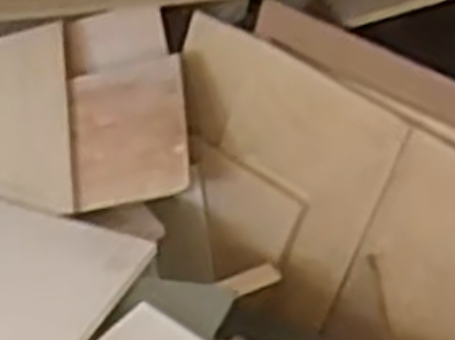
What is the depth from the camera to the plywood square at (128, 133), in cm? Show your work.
Opposite edges: (129, 64), (128, 203)
True span across the view: about 20.0 cm
Apparent span = sqrt((129 - 128)^2 + (203 - 64)^2) = 139 px
Focal length: about 1120 px
Depth = focal length * true span / apparent span = 1120 * 20.0 / 139 = 161.2 cm
